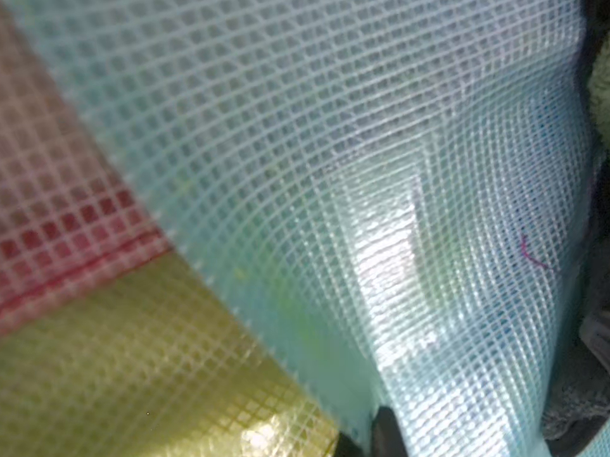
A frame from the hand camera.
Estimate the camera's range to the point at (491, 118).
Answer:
Its depth is about 4 in.
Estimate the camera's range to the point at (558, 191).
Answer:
Its depth is about 5 in.
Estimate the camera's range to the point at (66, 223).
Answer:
Its depth is about 3 in.
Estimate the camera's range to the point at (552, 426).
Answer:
Its depth is about 6 in.
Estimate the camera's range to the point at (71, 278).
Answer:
Its depth is about 3 in.
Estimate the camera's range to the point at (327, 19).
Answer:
Its depth is about 3 in.
